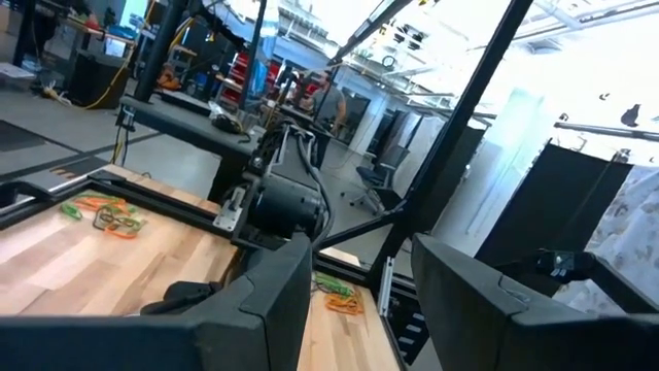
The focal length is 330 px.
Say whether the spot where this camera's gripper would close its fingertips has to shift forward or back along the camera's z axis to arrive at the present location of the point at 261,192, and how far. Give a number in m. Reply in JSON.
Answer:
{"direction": "forward", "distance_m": 0.217}

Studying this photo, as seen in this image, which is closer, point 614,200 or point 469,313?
point 469,313

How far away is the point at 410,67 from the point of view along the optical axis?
526.7 cm

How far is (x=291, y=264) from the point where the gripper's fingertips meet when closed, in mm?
34

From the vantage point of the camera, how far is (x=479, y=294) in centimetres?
6.6

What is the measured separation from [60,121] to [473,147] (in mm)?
4472

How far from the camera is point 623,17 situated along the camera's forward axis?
3.080m

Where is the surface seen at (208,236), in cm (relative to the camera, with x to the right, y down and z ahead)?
(-29.3, 11.3, 78.7)

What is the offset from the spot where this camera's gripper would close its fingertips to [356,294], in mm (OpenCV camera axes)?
(51, 245, 726)

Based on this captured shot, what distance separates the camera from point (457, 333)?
75mm

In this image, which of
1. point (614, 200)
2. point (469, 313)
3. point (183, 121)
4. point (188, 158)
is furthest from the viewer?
point (188, 158)

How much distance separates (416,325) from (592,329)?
0.987 m

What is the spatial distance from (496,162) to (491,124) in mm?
619

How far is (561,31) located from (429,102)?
6.406ft

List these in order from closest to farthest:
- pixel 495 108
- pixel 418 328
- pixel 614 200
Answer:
pixel 418 328
pixel 614 200
pixel 495 108

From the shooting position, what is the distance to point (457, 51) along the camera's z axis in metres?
5.046

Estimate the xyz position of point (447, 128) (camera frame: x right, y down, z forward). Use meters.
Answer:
(0.276, -0.145, 0.800)

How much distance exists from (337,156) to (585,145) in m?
3.283

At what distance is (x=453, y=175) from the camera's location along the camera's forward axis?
4.116m

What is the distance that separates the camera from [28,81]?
341.3cm

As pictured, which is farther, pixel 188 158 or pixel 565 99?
pixel 565 99

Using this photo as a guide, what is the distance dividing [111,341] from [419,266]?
0.080 metres

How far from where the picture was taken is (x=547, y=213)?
2573mm

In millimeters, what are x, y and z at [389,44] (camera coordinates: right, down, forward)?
(891, -2236, 5169)

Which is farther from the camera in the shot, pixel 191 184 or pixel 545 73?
pixel 545 73

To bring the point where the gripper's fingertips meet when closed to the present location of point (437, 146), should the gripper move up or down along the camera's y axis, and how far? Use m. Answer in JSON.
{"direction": "up", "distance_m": 0.121}

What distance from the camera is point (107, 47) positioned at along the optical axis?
4.108 metres
